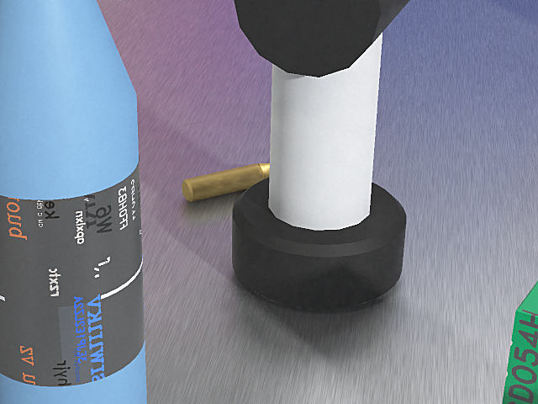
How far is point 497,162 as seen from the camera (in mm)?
672

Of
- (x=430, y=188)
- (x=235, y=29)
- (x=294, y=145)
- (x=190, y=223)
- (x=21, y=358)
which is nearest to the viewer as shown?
(x=21, y=358)

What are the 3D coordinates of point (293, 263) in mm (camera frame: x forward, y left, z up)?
(512, -11, -27)

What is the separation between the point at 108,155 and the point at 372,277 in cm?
18.5

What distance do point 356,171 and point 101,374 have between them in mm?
163

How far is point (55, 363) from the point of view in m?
0.40

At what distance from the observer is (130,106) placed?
38.1 centimetres

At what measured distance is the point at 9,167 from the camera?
0.37 metres

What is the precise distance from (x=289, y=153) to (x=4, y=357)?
0.544 ft

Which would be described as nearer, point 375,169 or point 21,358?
point 21,358

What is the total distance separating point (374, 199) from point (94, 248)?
199mm

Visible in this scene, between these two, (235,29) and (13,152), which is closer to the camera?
(13,152)

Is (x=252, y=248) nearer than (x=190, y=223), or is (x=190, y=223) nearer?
(x=252, y=248)

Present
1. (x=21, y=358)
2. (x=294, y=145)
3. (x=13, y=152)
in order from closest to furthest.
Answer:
(x=13, y=152)
(x=21, y=358)
(x=294, y=145)

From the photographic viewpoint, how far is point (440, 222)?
0.60 meters

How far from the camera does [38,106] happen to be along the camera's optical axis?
359mm

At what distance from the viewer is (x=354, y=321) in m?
0.52

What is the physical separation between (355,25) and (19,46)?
0.15 meters

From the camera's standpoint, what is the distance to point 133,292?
16.12 inches

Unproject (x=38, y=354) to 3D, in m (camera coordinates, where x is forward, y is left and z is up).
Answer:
(0.400, 0.081, -0.054)

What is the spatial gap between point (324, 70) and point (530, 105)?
1.028 feet

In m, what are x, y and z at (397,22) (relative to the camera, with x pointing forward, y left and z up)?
(0.893, -0.100, 0.141)

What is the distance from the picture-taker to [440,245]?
583 millimetres
